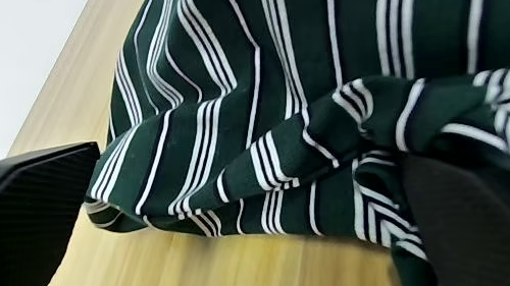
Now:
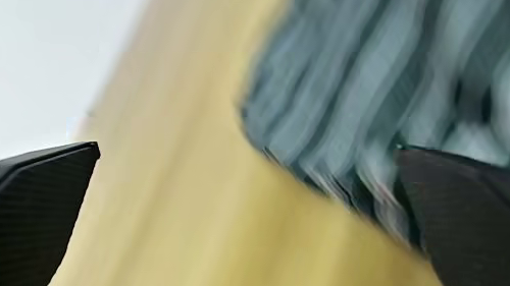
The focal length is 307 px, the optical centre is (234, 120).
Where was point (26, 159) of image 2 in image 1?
on the gripper
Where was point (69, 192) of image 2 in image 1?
on the gripper
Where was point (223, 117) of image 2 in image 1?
hidden
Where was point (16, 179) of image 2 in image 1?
on the gripper
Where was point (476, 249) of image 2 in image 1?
on the gripper
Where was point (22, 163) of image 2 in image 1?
on the gripper
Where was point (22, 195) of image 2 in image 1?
on the gripper
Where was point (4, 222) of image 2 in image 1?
on the gripper
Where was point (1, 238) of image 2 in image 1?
on the gripper
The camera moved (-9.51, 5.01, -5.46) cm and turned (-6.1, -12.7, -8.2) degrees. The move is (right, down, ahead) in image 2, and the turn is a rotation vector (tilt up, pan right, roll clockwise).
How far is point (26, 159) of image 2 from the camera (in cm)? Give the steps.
In image 1: it moves with the camera, so can't triangulate
Depth ≈ 6.8 cm
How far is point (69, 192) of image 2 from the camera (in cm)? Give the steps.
In image 1: it moves with the camera, so can't triangulate
Depth ≈ 8.3 cm
